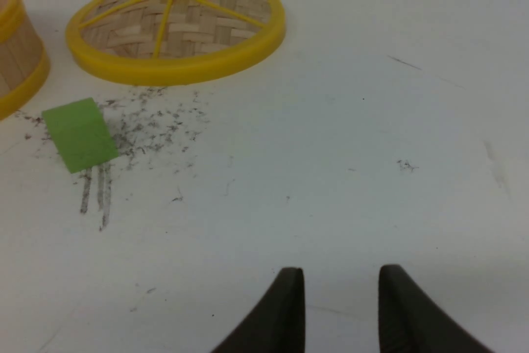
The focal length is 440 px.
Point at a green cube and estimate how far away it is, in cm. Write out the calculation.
Position in the image: (75, 121)
Edges: (66, 104), (94, 165)
Size in pixels = √((94 - 66)² + (165 - 104)²) = 67 px
Actual size ≈ 4.6 cm
Distance = focal length × actual size / size in pixels = 440 × 4.6 / 67 = 30.2 cm
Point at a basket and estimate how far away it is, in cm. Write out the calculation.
Position in the image: (144, 42)
Edges: (67, 42), (280, 42)
Size in pixels = 280 - 67 = 213 px
Actual size ≈ 19.9 cm
Distance = focal length × actual size / size in pixels = 440 × 19.9 / 213 = 41.1 cm
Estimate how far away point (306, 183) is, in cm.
30.6
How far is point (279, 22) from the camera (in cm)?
45.2
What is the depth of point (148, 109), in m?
0.372
